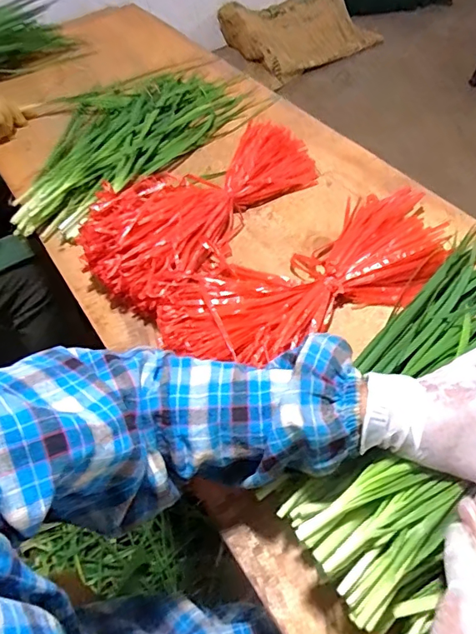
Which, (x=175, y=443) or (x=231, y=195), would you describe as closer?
(x=175, y=443)

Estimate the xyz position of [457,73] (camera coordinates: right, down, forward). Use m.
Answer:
(0.808, -0.897, 1.683)

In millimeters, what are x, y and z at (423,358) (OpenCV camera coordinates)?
(175, 39, 445)

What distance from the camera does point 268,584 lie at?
393 mm

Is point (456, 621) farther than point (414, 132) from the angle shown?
No

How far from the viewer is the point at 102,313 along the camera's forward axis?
1.863 ft

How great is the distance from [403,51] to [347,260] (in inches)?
66.05

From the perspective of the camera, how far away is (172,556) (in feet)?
2.981

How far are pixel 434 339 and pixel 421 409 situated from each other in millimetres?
154

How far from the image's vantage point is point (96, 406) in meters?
0.309

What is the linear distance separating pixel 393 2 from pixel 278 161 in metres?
1.863

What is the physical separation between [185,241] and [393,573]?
1.274 ft

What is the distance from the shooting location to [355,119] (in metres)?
1.531

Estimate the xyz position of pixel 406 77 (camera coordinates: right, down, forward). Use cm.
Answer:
(61.6, -87.6, 167.9)

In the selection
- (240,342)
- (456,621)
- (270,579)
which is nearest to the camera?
(456,621)

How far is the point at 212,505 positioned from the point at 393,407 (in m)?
0.202

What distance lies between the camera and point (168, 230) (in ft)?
1.829

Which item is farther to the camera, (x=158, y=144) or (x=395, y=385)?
(x=158, y=144)

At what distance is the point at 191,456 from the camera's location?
34.6 centimetres

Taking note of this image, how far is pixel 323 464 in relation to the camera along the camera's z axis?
1.067ft

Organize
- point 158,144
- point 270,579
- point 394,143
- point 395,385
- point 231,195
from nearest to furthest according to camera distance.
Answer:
point 395,385
point 270,579
point 231,195
point 158,144
point 394,143

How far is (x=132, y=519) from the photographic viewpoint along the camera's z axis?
1.177ft

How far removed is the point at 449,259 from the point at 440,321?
0.092m
